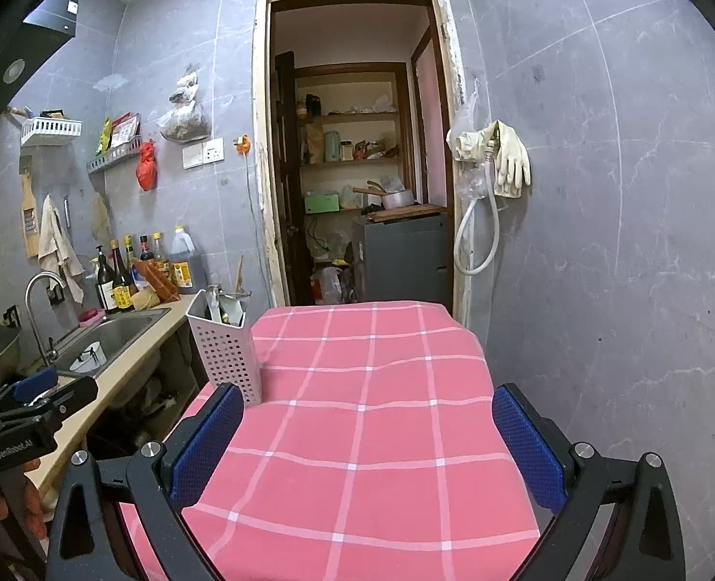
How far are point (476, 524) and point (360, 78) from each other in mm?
2531

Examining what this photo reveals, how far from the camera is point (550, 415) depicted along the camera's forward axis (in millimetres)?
686

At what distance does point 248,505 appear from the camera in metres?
0.24

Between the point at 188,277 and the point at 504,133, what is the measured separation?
1132 millimetres

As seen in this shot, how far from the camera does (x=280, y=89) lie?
1501mm

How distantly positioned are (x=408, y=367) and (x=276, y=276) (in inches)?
28.86

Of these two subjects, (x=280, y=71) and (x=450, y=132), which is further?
(x=280, y=71)

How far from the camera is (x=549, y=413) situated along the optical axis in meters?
0.69

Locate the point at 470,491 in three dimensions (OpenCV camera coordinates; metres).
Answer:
(0.117, 0.210, 0.243)

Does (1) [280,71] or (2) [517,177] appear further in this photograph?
(1) [280,71]

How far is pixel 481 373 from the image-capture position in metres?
0.43

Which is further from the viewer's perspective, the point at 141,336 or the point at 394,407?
the point at 141,336

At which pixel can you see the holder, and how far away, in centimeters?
[225, 347], 38.0 centimeters

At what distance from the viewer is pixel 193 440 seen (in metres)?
0.07

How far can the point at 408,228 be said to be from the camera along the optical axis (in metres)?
1.39

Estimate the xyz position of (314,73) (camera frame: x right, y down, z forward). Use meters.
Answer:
(-0.328, -1.628, 1.778)

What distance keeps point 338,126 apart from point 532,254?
1.86 metres

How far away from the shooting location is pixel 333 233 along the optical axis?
221.6 cm
